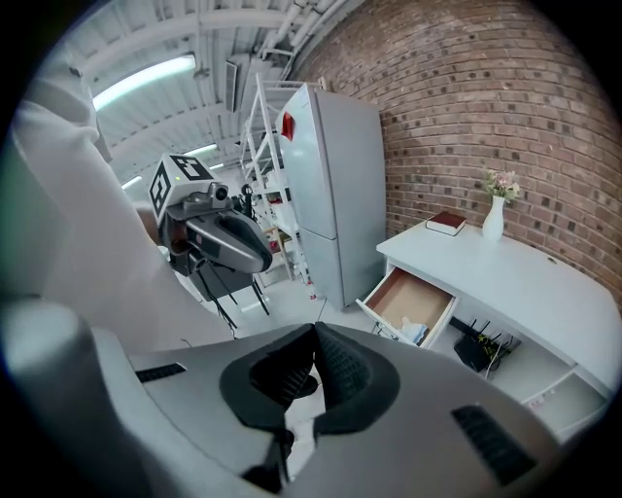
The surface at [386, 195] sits 1105 millimeters from the camera.
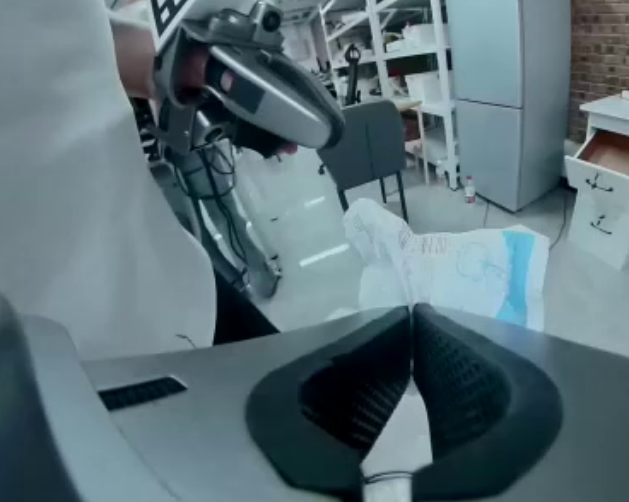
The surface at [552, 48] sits 678 millimeters from the camera.
